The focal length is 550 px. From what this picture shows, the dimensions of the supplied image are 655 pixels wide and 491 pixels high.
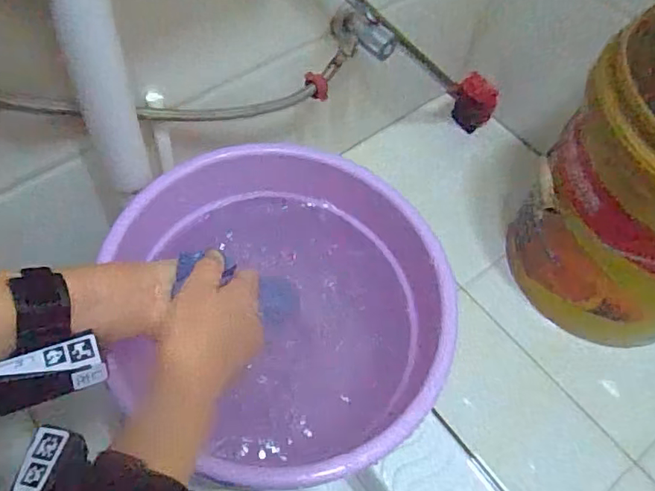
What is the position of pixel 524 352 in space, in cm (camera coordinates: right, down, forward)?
(27.6, 15.2, 82.7)

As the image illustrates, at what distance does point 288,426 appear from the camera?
50.2 cm

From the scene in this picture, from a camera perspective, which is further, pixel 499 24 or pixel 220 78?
pixel 499 24

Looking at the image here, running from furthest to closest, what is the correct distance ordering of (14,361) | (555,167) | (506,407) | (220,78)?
1. (506,407)
2. (555,167)
3. (220,78)
4. (14,361)

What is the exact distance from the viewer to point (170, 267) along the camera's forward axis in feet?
1.436

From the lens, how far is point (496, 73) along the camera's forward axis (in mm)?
930

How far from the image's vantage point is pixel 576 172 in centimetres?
68.2

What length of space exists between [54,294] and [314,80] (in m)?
0.434

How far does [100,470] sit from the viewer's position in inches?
11.38

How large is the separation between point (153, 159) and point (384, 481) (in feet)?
1.643

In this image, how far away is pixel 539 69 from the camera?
907mm

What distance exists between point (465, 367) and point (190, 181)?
1.597 feet

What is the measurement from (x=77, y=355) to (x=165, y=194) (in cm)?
24.5

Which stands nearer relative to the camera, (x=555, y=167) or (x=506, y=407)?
(x=555, y=167)

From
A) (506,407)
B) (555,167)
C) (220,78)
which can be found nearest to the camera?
(220,78)

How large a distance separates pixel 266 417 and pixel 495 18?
2.311ft

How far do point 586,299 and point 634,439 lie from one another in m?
0.195

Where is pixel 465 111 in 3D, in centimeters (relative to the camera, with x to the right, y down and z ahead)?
(23.6, -23.6, 97.4)

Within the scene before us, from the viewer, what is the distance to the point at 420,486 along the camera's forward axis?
73.8cm

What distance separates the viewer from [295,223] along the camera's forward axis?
0.615m

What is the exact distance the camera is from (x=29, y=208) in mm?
568

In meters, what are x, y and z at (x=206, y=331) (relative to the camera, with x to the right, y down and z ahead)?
(-0.082, 0.057, 0.363)

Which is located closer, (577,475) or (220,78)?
(220,78)
